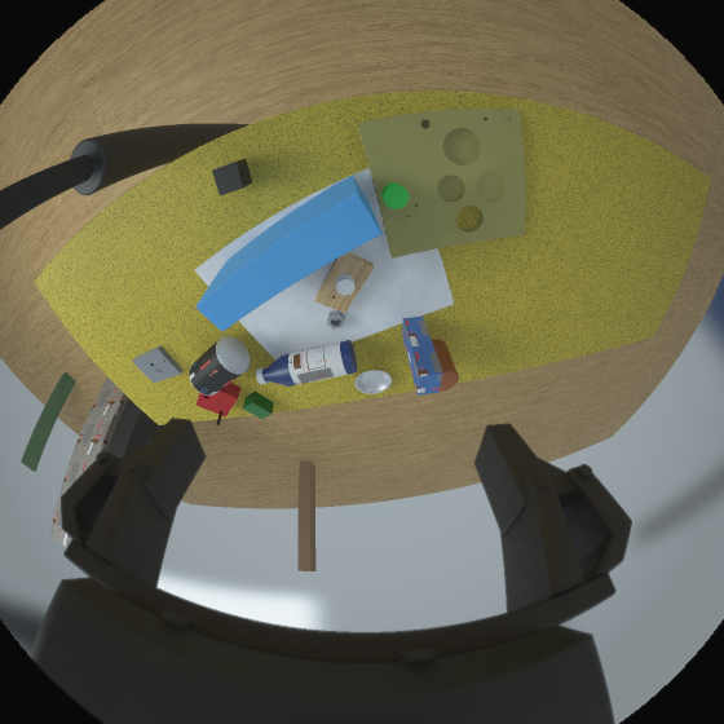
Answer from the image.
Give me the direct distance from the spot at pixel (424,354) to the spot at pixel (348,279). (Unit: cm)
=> 15.2 cm
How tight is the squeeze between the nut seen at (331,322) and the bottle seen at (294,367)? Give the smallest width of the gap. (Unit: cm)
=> 2.8 cm
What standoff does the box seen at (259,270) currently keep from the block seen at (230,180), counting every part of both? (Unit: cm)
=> 6.4 cm
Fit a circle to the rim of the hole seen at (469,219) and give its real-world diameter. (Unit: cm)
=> 4.1 cm
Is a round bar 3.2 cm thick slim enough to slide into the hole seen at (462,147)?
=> yes
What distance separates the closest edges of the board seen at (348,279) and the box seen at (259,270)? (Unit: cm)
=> 3.7 cm
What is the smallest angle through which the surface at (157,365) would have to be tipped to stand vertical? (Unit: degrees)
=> 88°
